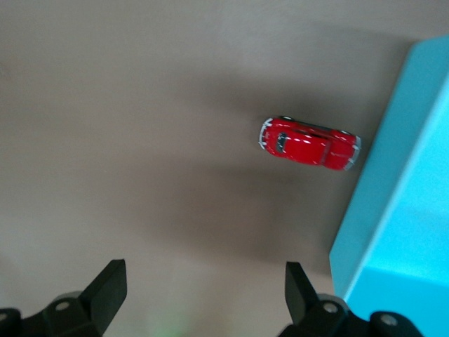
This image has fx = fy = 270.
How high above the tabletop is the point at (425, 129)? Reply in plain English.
The point at (425, 129) is 9.5 cm above the tabletop.
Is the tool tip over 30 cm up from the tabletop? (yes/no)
No
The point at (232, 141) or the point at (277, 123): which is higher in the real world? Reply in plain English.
Of the point at (232, 141) and the point at (277, 123), the point at (277, 123) is higher.
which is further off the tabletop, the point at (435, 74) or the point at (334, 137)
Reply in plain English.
The one that's higher is the point at (435, 74).
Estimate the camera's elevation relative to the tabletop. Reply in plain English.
The lens's height over the tabletop is 33.1 cm.
